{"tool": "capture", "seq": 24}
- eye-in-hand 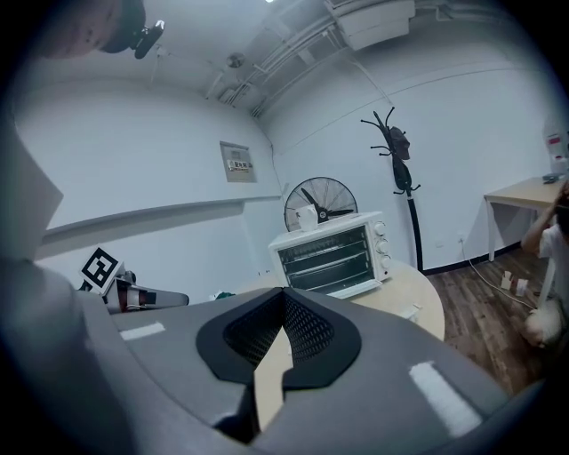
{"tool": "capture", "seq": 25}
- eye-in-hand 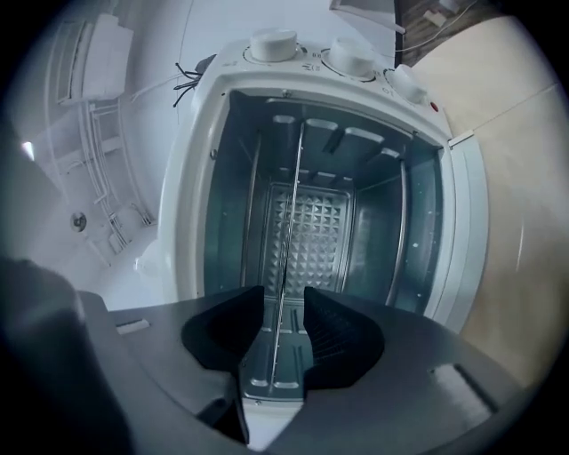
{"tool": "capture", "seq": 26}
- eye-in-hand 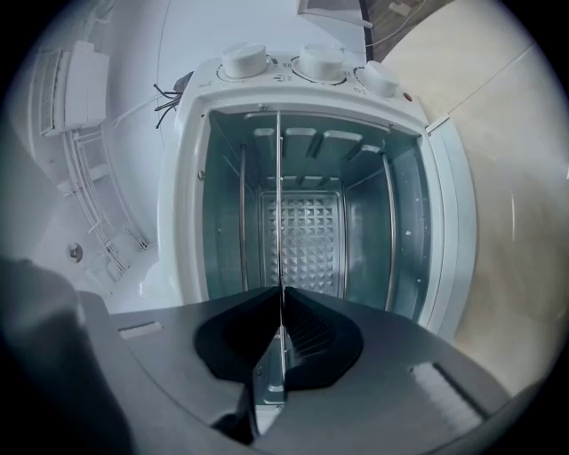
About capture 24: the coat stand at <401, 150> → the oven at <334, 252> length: 1.0 m
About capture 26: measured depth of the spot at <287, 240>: 0.3 m
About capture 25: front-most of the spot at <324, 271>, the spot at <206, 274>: the spot at <206, 274>
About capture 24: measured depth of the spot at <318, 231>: 0.4 m
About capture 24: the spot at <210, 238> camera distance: 1.2 m
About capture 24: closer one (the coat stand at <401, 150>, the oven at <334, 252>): the oven
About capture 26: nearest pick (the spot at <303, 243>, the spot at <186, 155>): the spot at <186, 155>
